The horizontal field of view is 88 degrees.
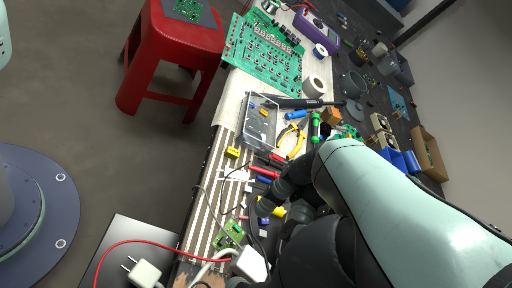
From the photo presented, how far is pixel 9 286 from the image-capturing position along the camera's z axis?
0.71 m

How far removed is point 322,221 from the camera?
0.326 feet

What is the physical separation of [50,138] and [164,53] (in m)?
0.52

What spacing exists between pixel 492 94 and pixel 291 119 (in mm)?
797

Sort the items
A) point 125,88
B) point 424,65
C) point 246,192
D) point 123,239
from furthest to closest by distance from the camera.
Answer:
point 424,65 → point 125,88 → point 246,192 → point 123,239

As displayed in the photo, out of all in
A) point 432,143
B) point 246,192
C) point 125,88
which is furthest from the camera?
point 125,88

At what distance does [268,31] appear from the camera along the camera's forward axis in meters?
0.75

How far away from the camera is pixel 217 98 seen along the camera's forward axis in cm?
152.0

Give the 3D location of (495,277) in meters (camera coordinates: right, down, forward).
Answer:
(0.052, 0.029, 0.058)

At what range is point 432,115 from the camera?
1084 millimetres

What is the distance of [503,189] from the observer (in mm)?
775

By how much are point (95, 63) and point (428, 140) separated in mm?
1435

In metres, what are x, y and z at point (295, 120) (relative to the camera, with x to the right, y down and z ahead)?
(0.093, -0.055, 0.630)

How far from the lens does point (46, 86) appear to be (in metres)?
1.04

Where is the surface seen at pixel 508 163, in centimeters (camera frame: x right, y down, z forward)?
(74.9, 5.8, 79.2)

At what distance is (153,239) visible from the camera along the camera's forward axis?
385 millimetres

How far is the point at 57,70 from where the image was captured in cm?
109.6

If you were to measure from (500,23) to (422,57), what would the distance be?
29.6 cm

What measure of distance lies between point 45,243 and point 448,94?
4.915 ft

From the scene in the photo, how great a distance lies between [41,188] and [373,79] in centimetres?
120.8

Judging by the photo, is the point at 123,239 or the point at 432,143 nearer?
the point at 123,239

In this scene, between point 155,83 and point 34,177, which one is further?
point 155,83

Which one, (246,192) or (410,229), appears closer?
(410,229)
